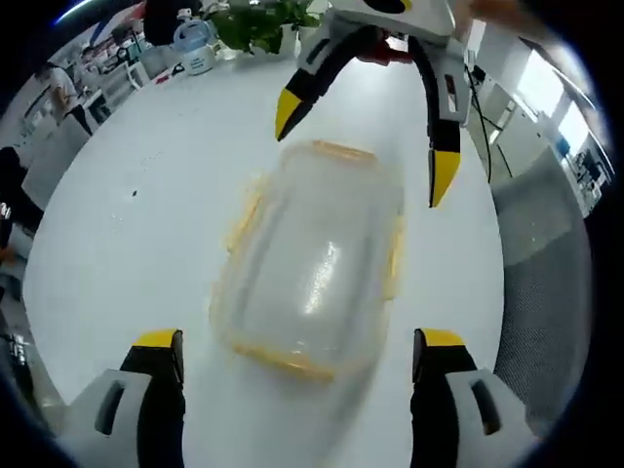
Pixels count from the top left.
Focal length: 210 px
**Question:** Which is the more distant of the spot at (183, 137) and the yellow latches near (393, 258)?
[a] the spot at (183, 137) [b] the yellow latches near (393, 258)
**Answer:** [a] the spot at (183, 137)

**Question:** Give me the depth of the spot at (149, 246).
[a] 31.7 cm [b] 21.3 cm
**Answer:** [b] 21.3 cm

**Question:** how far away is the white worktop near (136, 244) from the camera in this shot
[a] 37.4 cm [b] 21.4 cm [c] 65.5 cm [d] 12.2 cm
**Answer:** [b] 21.4 cm

